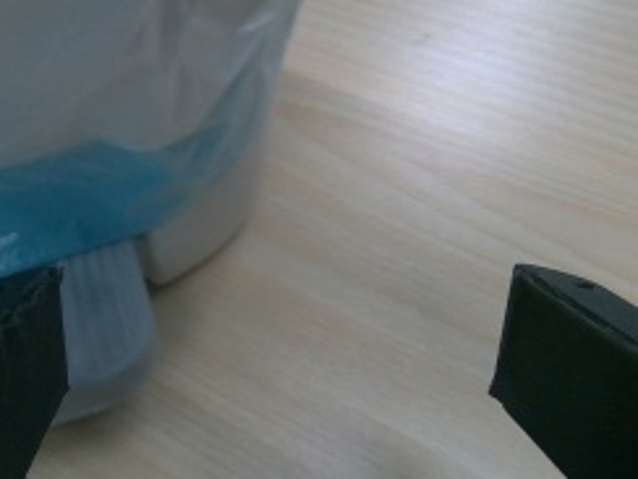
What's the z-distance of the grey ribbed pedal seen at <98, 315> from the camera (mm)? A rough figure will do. 105 mm.
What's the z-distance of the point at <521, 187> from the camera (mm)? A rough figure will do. 186 mm.
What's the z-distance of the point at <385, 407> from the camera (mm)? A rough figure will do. 139 mm.
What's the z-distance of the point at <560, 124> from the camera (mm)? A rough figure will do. 205 mm.
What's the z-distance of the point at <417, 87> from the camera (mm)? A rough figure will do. 210 mm.
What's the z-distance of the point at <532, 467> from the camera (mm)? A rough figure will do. 136 mm.
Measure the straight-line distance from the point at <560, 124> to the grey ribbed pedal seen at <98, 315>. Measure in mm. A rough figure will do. 167 mm.
